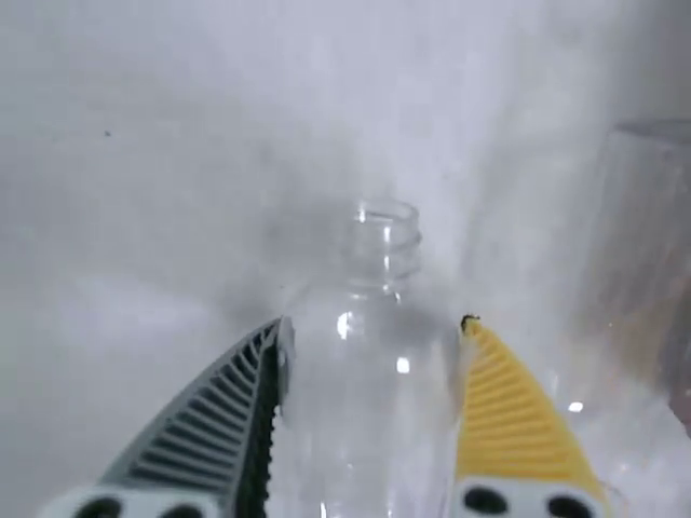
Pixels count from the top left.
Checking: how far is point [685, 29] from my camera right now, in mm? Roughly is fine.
104
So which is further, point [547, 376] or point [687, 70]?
point [547, 376]
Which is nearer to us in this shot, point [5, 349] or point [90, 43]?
point [90, 43]
